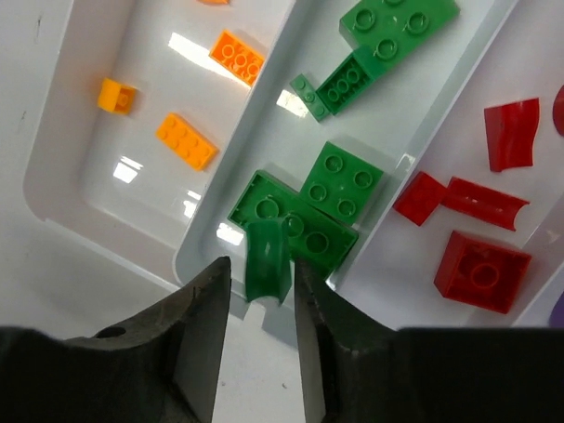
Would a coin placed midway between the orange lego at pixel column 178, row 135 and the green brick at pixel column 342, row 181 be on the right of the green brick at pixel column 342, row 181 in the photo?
No
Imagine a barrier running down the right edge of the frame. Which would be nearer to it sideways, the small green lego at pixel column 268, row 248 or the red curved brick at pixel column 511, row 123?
The red curved brick
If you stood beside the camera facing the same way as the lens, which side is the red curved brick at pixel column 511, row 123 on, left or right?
Right
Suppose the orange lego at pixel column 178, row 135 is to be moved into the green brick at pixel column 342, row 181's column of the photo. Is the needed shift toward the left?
No
